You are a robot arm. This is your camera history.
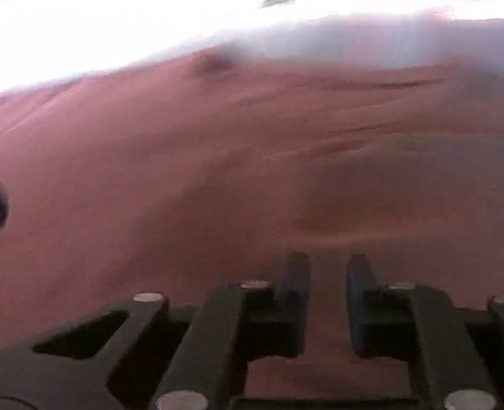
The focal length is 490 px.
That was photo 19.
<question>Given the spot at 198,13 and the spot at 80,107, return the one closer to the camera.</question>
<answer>the spot at 80,107</answer>
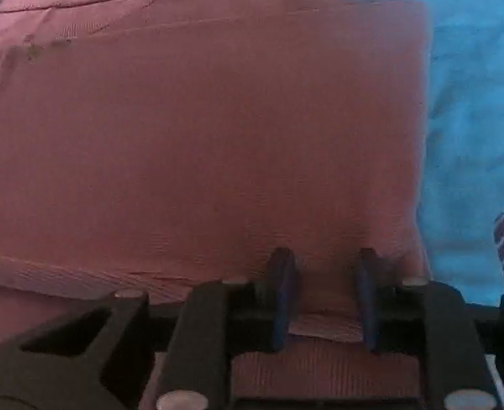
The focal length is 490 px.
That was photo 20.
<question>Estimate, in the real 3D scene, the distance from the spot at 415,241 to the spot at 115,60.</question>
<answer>roughly 8 inches</answer>
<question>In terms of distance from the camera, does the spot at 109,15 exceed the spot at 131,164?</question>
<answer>yep</answer>
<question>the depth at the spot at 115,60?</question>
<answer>roughly 10 inches</answer>
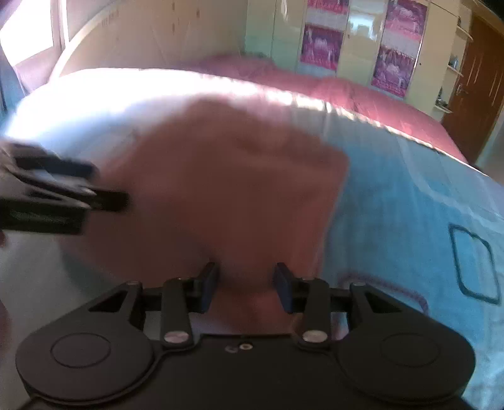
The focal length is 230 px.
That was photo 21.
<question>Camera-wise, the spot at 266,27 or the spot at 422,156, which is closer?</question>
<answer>the spot at 422,156</answer>
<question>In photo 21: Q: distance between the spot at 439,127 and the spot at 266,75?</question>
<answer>roughly 54 inches</answer>
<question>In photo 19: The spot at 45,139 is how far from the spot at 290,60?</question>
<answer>roughly 8 inches</answer>
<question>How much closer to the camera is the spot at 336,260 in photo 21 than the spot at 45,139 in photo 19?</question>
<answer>5 inches</answer>
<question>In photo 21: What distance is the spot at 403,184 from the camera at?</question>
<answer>roughly 11 inches</answer>
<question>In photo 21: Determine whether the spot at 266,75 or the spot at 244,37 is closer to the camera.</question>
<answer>the spot at 266,75</answer>
